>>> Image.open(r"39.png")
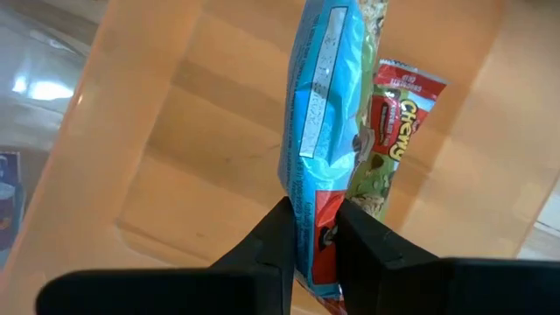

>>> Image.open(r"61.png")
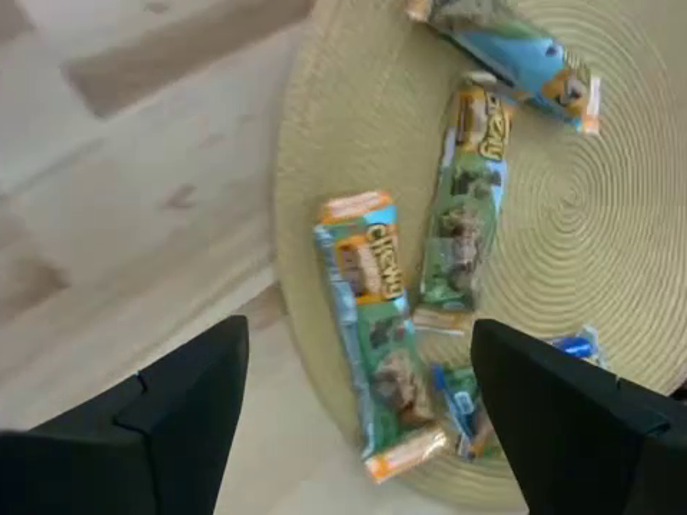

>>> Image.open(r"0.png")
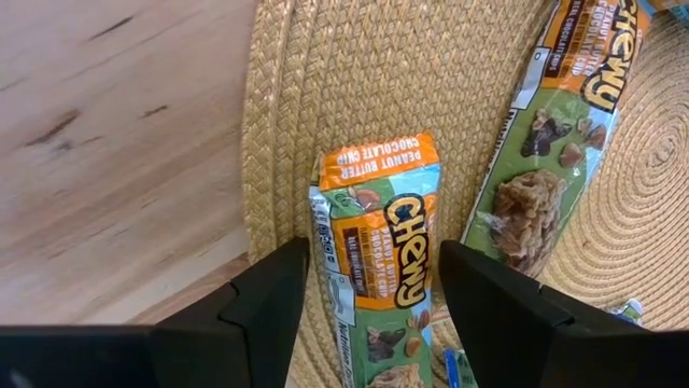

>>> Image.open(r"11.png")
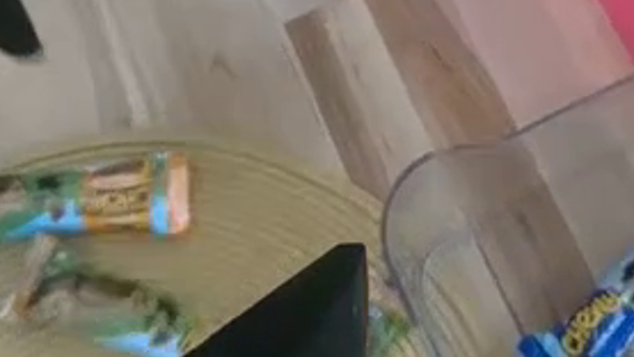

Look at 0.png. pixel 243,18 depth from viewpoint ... 86 mm
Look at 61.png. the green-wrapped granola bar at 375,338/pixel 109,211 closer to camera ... pixel 109,211
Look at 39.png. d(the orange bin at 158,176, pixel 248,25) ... 99 mm
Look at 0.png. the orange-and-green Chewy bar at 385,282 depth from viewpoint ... 100 mm
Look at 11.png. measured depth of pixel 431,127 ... 378 mm
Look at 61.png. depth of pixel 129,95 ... 172 mm
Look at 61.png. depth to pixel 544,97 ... 266 mm
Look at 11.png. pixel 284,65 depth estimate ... 399 mm
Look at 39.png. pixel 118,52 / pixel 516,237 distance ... 278 mm
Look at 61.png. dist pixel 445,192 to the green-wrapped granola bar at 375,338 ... 84 mm
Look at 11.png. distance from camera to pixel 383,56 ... 392 mm
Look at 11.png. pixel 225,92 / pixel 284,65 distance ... 34 mm
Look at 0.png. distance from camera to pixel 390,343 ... 110 mm
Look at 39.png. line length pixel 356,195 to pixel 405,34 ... 101 mm
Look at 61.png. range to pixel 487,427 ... 265 mm
